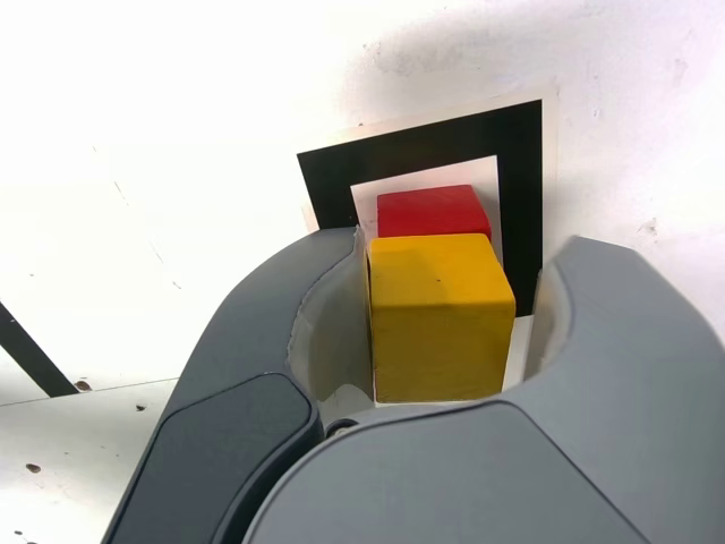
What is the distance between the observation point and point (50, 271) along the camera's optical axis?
212mm

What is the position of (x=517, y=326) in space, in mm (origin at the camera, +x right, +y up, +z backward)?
(81, -28, -226)

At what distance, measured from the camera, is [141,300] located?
8.70 inches

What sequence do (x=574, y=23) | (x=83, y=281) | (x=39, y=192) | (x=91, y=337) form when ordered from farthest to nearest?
(x=91, y=337), (x=83, y=281), (x=39, y=192), (x=574, y=23)

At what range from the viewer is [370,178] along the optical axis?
0.605 ft

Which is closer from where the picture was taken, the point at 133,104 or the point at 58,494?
the point at 133,104

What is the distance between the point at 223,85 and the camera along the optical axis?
0.165 meters

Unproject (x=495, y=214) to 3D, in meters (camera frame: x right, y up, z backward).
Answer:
(0.060, 0.025, -0.193)

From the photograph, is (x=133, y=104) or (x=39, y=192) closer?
(x=133, y=104)

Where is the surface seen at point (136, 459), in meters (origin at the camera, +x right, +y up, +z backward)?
(-0.150, -0.126, -0.296)

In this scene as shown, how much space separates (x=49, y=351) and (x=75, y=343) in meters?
0.018

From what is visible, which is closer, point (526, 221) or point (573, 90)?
point (573, 90)

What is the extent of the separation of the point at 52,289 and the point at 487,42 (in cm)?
22.6

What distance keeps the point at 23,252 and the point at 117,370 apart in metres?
0.080

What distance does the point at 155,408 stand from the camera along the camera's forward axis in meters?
0.266

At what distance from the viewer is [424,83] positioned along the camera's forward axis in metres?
0.164

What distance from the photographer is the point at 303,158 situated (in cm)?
18.0

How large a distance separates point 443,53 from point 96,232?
6.57 inches

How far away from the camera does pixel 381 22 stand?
0.153 meters

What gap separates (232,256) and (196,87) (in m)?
0.074

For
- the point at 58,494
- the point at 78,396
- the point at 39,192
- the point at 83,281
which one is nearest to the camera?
the point at 39,192

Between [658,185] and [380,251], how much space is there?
0.428 feet

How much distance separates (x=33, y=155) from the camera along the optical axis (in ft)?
0.592
